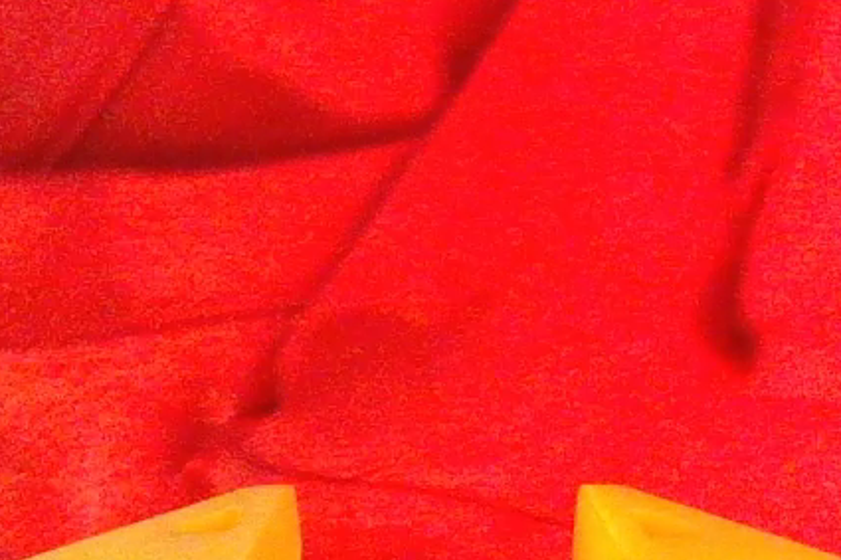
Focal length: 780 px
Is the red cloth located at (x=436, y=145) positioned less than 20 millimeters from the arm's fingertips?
nope

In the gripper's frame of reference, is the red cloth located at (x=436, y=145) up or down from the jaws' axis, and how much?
up: 38 millimeters

